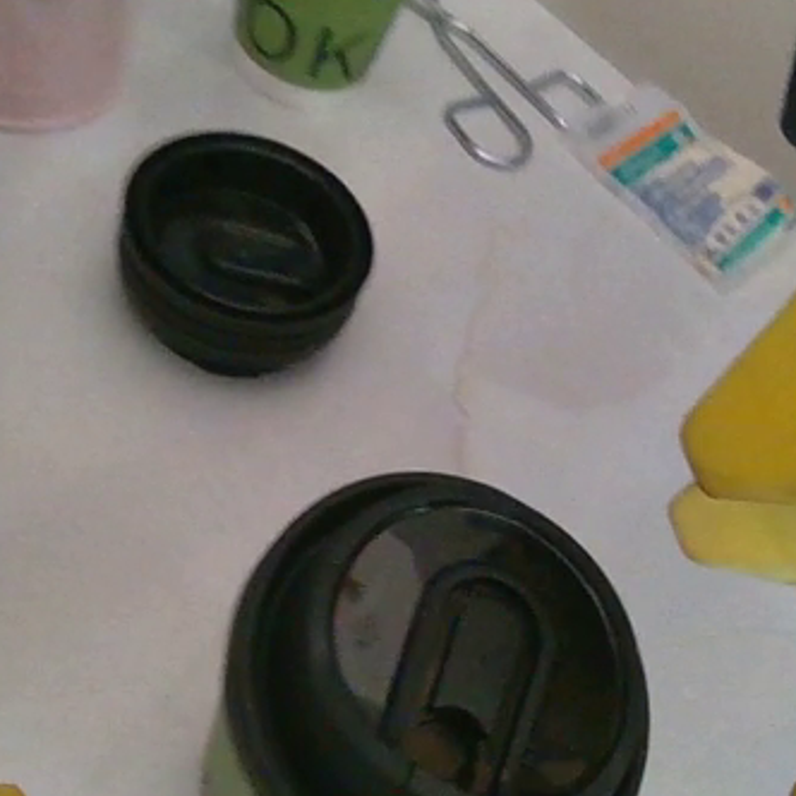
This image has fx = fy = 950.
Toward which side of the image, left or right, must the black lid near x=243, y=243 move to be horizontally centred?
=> right
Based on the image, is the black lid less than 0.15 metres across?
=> yep
